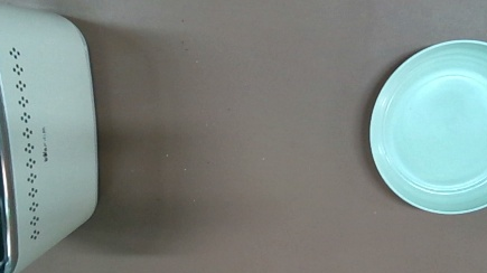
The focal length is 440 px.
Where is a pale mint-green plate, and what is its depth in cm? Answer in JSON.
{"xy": [459, 113], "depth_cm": 50.1}
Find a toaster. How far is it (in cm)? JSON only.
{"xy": [11, 106], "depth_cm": 34.5}
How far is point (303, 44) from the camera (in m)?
0.49
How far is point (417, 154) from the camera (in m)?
0.51
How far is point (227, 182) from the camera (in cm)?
52.7
